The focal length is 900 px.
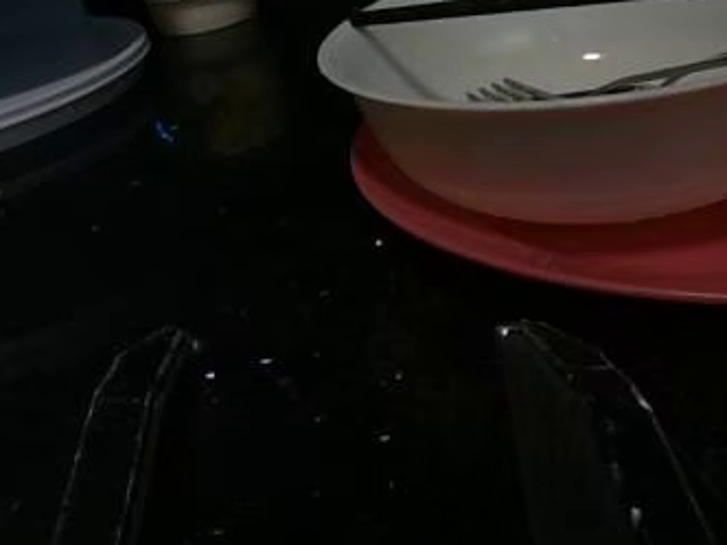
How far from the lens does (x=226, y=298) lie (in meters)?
0.258

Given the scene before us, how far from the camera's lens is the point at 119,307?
0.870 feet

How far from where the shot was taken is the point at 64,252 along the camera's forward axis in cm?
30.5

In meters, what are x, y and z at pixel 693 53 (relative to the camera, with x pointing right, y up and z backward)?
(0.105, 0.070, -0.287)

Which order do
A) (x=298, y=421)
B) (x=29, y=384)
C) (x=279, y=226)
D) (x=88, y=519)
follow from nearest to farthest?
1. (x=88, y=519)
2. (x=298, y=421)
3. (x=29, y=384)
4. (x=279, y=226)

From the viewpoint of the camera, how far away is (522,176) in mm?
220

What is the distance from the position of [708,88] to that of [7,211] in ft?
0.884

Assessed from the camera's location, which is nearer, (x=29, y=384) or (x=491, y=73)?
(x=29, y=384)

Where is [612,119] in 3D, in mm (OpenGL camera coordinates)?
(54, 34, -196)

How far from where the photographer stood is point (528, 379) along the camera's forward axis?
0.330 ft

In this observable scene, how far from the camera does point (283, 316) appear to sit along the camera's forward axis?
24.5cm

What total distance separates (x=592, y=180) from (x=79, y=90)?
0.306 m

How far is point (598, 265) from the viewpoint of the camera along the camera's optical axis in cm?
22.1

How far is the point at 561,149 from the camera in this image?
0.207 metres

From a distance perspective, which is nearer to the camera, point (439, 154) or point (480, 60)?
point (439, 154)

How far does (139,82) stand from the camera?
0.480 m

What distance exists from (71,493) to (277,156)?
0.934ft

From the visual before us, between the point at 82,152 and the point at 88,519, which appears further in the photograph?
the point at 82,152

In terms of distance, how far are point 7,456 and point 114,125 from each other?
24.5 centimetres

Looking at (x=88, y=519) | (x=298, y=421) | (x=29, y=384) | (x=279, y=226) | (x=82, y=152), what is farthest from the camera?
(x=82, y=152)

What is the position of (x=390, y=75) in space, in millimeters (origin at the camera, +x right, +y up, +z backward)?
(9, 64, -287)

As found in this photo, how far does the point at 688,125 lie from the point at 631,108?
0.015 meters

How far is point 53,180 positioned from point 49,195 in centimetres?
1.7
